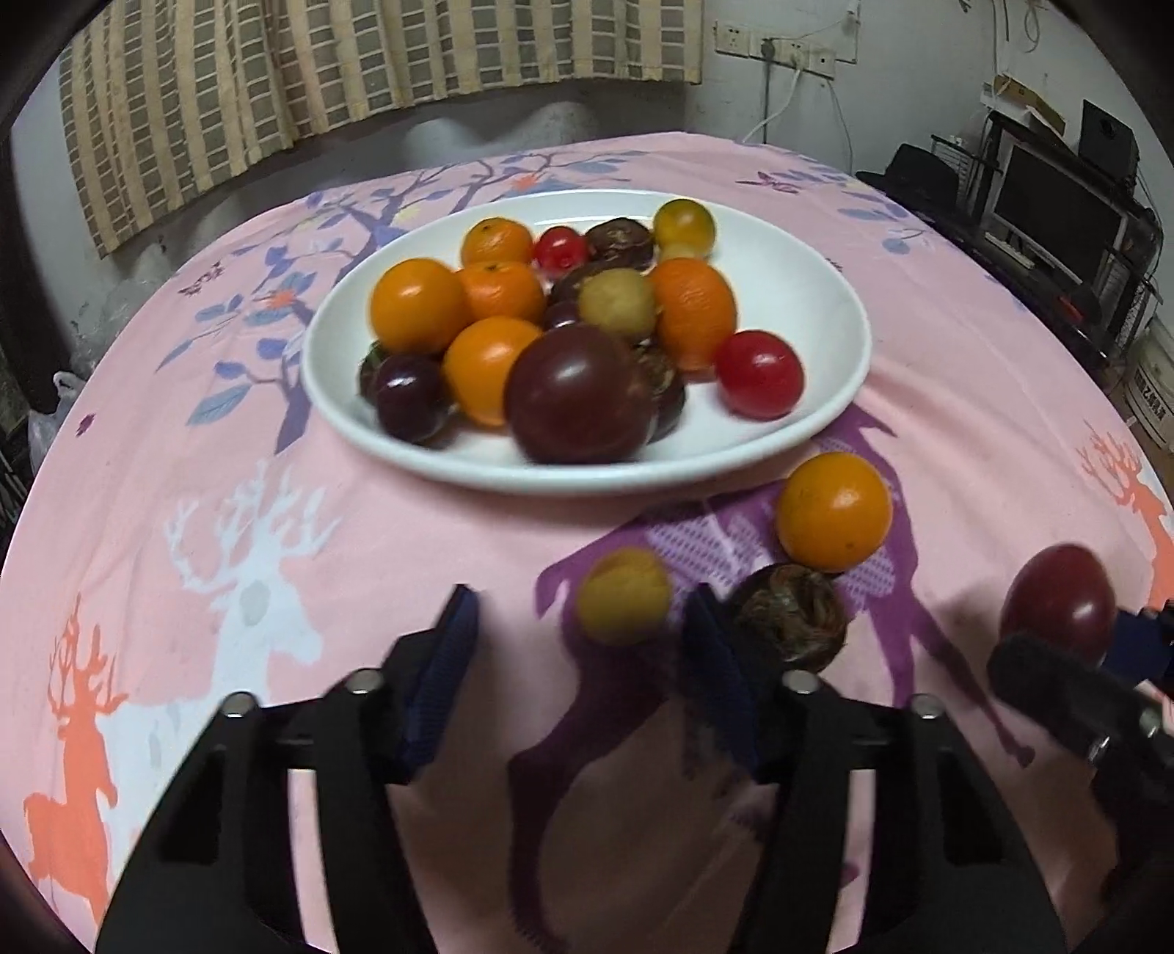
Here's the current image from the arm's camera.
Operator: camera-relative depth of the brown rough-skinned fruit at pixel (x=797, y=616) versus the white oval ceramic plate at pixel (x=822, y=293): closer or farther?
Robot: closer
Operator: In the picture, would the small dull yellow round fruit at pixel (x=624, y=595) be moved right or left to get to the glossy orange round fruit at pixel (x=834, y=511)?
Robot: right
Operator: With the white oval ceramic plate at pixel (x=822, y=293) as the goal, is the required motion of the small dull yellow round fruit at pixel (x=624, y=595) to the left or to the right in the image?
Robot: right
